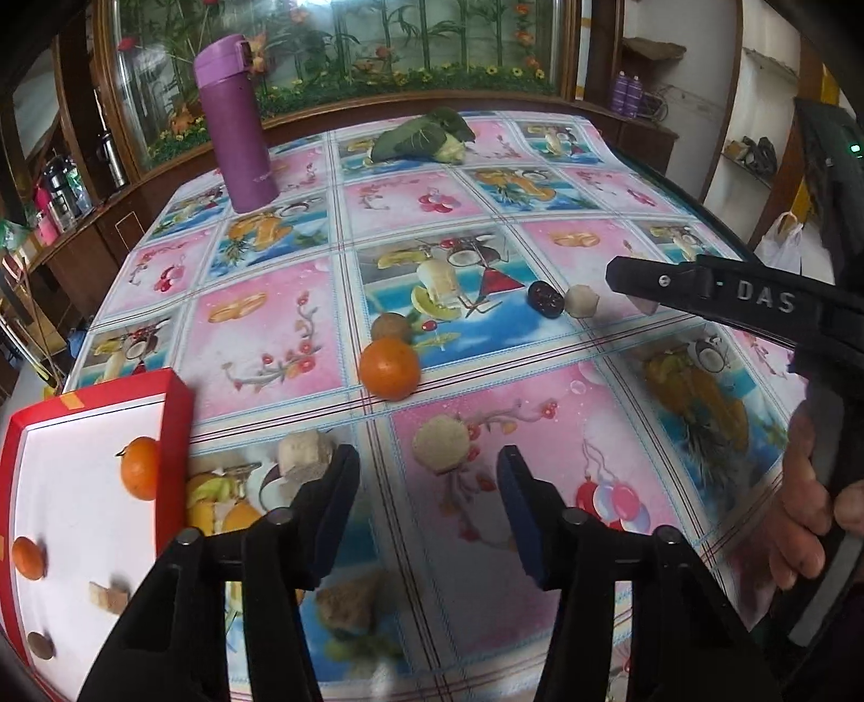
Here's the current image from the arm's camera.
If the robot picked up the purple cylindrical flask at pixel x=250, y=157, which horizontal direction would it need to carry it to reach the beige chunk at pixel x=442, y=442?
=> Right
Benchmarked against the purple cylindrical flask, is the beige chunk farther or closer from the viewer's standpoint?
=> Closer
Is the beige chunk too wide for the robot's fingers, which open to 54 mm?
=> No
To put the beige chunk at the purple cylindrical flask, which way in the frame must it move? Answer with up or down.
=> Up
